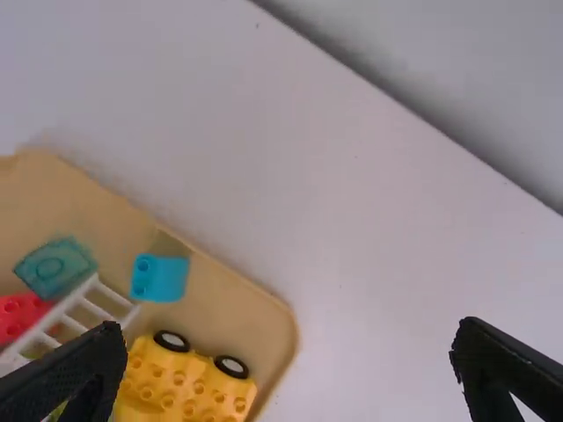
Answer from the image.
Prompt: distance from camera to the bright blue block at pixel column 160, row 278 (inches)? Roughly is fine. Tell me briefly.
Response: About 10 inches from the camera.

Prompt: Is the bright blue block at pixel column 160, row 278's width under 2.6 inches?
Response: Yes.

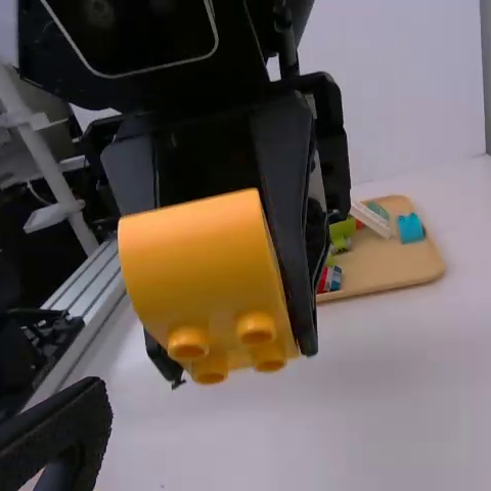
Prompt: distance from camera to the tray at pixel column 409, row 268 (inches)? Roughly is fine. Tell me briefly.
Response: About 21 inches from the camera.

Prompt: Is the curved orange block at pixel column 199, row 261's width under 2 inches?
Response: Yes.

